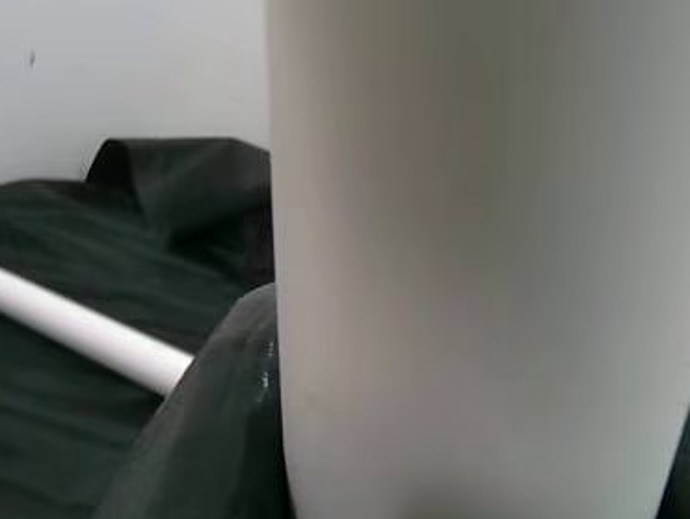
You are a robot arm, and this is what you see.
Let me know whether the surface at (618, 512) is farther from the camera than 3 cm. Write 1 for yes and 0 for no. 1
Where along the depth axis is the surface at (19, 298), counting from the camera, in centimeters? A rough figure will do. 51 cm, roughly.
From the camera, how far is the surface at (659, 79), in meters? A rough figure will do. I'd estimate 0.05 m.
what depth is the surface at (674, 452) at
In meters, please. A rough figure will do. About 0.06 m from the camera.
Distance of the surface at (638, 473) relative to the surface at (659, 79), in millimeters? Close to 29 mm.
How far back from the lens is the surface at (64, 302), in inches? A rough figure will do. Approximately 20 in.
